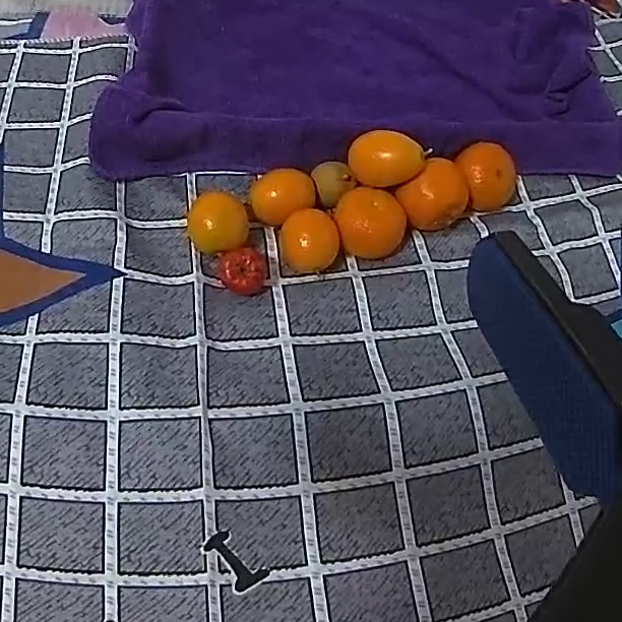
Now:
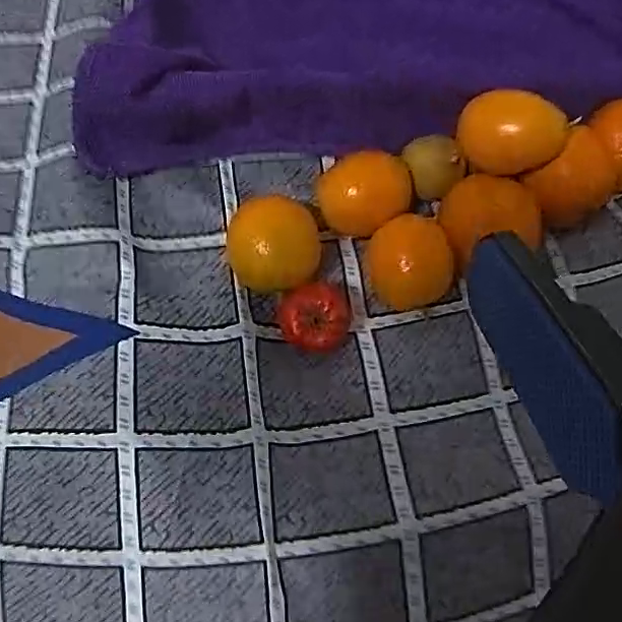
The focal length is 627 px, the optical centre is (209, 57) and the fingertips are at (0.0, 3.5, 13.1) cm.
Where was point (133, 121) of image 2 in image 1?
[130, 144]
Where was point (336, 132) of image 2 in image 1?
[268, 158]
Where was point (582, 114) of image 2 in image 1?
[449, 152]
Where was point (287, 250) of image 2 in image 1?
[225, 226]
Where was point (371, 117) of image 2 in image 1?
[300, 150]
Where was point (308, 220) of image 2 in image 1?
[242, 212]
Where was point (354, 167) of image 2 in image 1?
[274, 178]
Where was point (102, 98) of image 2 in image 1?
[109, 128]
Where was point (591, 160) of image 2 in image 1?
[452, 183]
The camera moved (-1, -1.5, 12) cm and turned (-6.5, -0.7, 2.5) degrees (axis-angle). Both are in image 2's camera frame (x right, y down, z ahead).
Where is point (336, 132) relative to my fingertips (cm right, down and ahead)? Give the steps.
Match in image 1: (268, 158)
Lens distortion: small
With the camera's turn undone = (268, 158) rotated by (6.5, 0.7, -2.5) degrees = (278, 83)
Disparity in x = 278 - 336 = -58 px
Pixels from centre = 278 - 209 = 69 px
Depth = (focal length × move right - pixels from centre × move ahead) / disparity = (627 × (-1) - 69 × 12) / (-58) = (-627 - 828) / (-58) = -1455 / (-58) = 25.1 cm
Right of the camera = (x - centre x) × depth / focal length = (336 - 209) × 25.1 / 627 = 5.1 cm
Down from the camera = (y - centre y) × depth / focal length = (132 - 57) × 25.1 / 627 = 3.0 cm
From the fingertips = (right, down, depth) - fingertips = (5.1, 3.0, 25.1) - (0.0, 3.5, 13.1) = (5.1, -0.5, 12.0) cm
Between the fingers? no
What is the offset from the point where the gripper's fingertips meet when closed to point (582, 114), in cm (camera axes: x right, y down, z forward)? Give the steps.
Match in image 1: (449, 152)
Lens distortion: too large to triangulate
Depth by eye ≈ 24.0 cm
Right of the camera ≈ 16.5 cm
Down from the camera ≈ 2.5 cm
From the fingertips = (right, down, depth) - fingertips = (16.5, 2.5, 24.0) - (0.0, 3.5, 13.1) = (16.5, -1.0, 10.9) cm
Between the fingers? no
